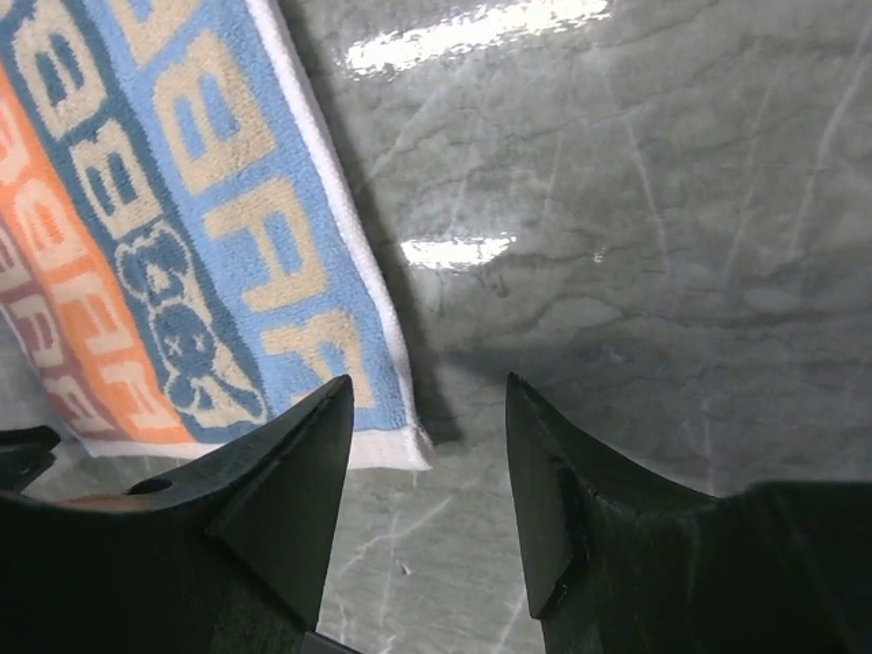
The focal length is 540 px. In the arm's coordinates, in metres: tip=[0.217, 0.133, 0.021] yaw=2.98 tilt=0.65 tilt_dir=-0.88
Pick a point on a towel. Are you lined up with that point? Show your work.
Towel: at (192, 279)
Where the gripper would land, going straight down: (450, 369)
Gap right in the image ≈ -0.098 m
Gap up in the image ≈ 0.012 m
Image right, in the arm's axes = (cos(yaw), sin(yaw)) = (cos(2.98), sin(2.98)) = (-0.987, 0.161)
Image up, in the arm's axes = (-sin(yaw), cos(yaw)) = (-0.161, -0.987)
Move = gap right × image right + gap up × image up = -0.098 × (-0.987, 0.161) + 0.012 × (-0.161, -0.987) = (0.095, -0.028) m
Goal = tip + move = (0.217, 0.133) + (0.095, -0.028) = (0.312, 0.105) m
Distance to move = √(0.095² + (-0.028)²) = 0.099 m
Lined up (within 0.02 m)? 0.099 ≥ 0.02, so no
